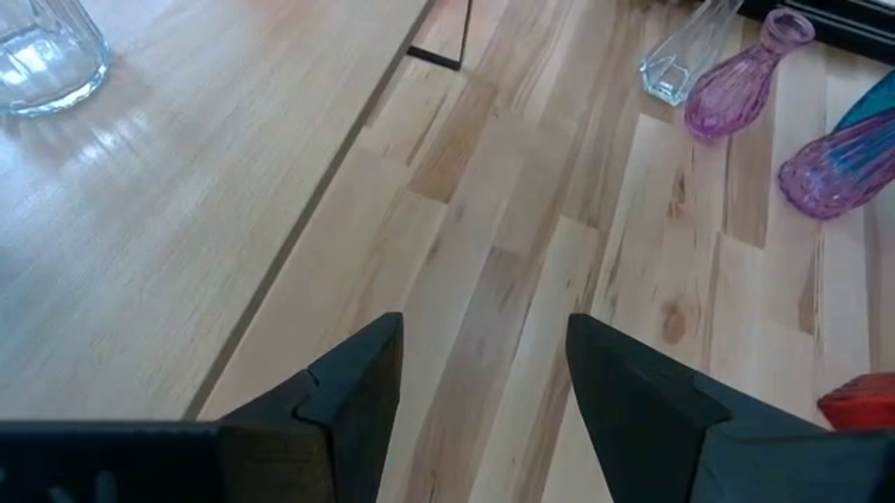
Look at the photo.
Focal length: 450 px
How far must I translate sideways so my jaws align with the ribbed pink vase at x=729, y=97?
right by 9.2 inches
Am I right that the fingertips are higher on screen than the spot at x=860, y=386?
yes
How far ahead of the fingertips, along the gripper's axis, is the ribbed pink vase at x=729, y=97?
12.8 inches
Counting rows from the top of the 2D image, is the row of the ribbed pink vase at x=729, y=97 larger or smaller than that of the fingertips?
smaller
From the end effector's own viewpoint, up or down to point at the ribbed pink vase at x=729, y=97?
up
